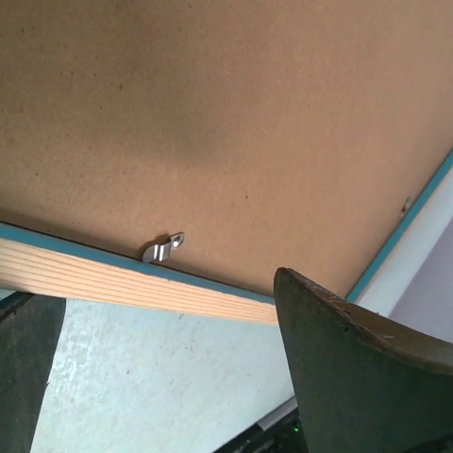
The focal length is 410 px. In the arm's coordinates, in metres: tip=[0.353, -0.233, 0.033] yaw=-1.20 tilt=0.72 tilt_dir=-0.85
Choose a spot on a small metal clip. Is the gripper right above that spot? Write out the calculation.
Small metal clip: at (159, 250)
Spot straight below the gripper: (142, 258)
Offset right in the image ≈ 0.009 m
Offset up in the image ≈ -0.001 m
Image right, in the arm's axes = (cos(yaw), sin(yaw)) = (cos(-1.20), sin(-1.20)) = (0.362, -0.932)
Image up, in the arm's axes = (-sin(yaw), cos(yaw)) = (0.932, 0.362)
Move = offset right * image right + offset up * image up = 0.009 * (0.362, -0.932) + (-0.001) * (0.932, 0.362) = (0.002, -0.009) m
Goal = tip + move = (0.353, -0.233) + (0.002, -0.009) = (0.355, -0.242) m
Distance to move = sqrt(0.002^2 + (-0.009)^2) = 0.009 m
Lined up (within 0.02 m)? 0.009 < 0.02, so yes
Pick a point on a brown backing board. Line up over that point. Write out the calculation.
Brown backing board: at (242, 123)
Spot straight below the gripper: (142, 258)
Offset right in the image ≈ 0.052 m
Offset up in the image ≈ 0.041 m
Image right, in the arm's axes = (cos(yaw), sin(yaw)) = (cos(-1.20), sin(-1.20)) = (0.362, -0.932)
Image up, in the arm's axes = (-sin(yaw), cos(yaw)) = (0.932, 0.362)
Move = offset right * image right + offset up * image up = 0.052 * (0.362, -0.932) + 0.041 * (0.932, 0.362) = (0.057, -0.034) m
Goal = tip + move = (0.353, -0.233) + (0.057, -0.034) = (0.410, -0.267) m
Distance to move = sqrt(0.057^2 + (-0.034)^2) = 0.066 m
Already lined up (within 0.02 m)? 0.066 >= 0.02, so no
